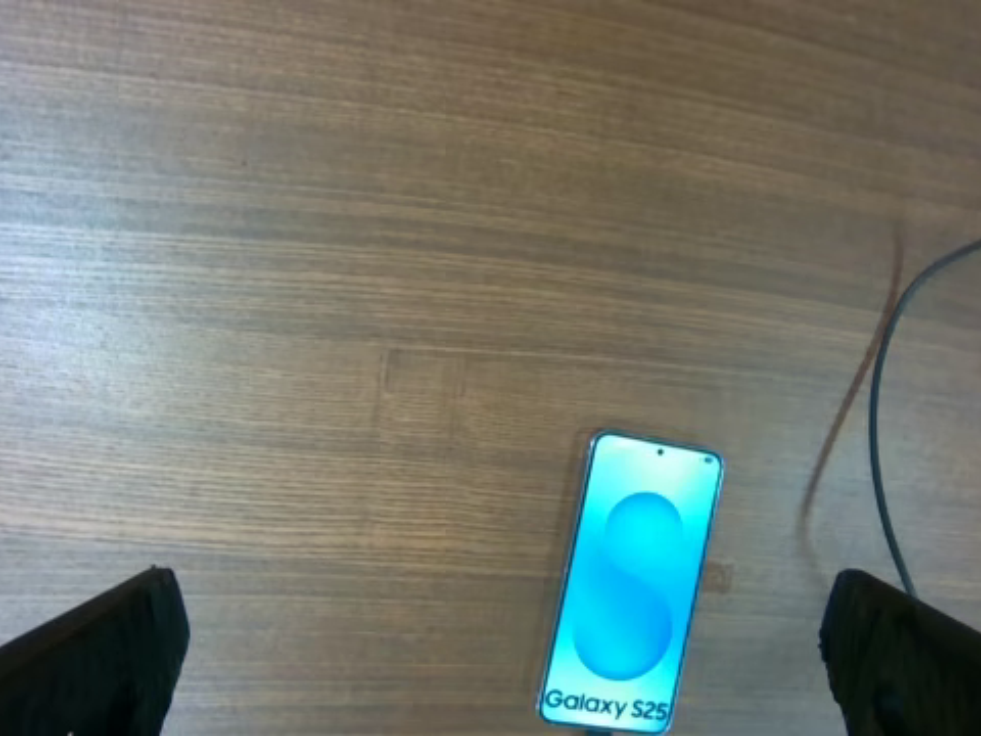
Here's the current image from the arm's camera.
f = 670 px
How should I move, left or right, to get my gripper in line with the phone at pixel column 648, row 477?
The answer is right.
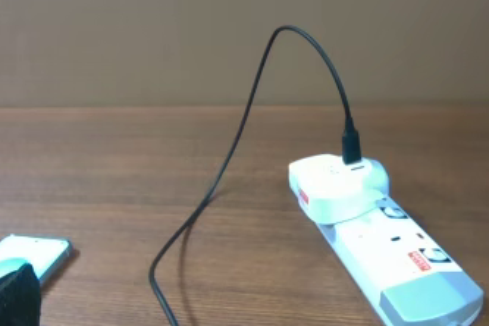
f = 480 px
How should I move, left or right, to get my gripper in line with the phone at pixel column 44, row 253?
The answer is left.
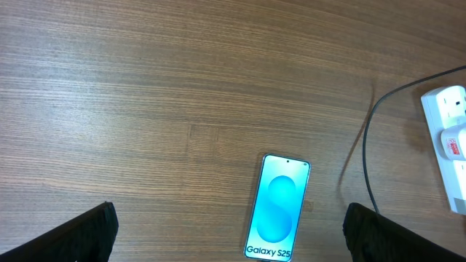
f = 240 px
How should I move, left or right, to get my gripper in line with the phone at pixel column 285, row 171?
The answer is right.
